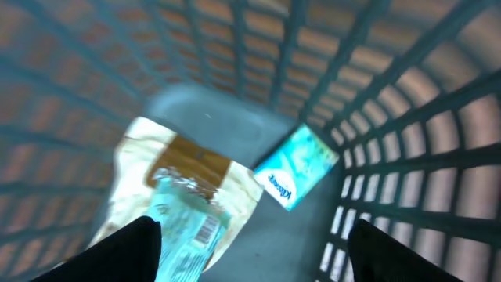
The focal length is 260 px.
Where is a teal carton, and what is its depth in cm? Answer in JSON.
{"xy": [301, 176], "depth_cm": 25.2}
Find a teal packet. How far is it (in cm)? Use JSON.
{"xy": [185, 227], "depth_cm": 22.6}
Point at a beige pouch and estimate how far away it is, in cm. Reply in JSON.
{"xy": [175, 164], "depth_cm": 25.6}
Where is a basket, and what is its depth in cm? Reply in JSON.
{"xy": [407, 117], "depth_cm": 16.9}
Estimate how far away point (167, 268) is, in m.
0.218
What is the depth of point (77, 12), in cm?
16.2
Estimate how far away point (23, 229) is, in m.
0.187
